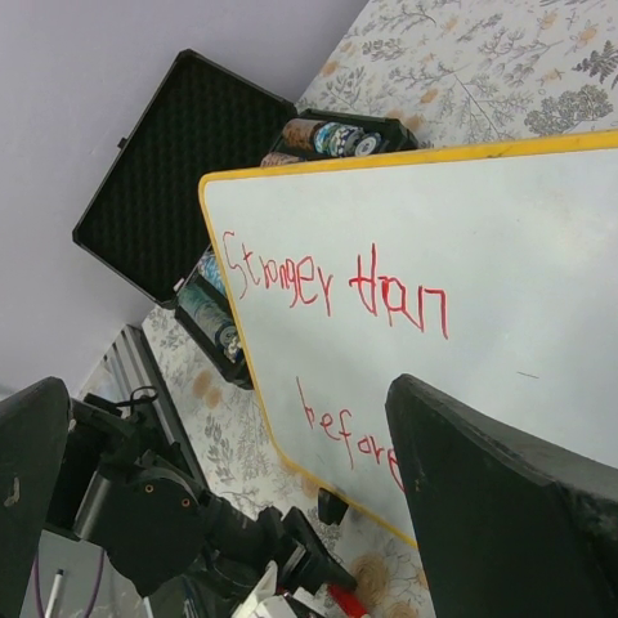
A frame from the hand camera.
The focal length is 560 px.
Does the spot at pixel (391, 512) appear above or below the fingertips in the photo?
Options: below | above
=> below
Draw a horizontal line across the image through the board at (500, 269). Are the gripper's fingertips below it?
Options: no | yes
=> yes
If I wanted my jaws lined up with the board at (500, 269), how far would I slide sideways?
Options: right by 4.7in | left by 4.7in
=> right by 4.7in
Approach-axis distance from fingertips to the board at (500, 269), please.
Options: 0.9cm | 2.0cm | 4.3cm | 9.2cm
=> 9.2cm
